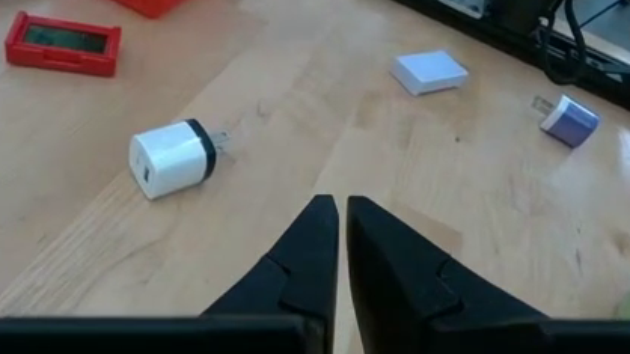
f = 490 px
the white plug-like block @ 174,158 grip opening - 3.2 cm
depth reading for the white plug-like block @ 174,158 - 23.6 cm
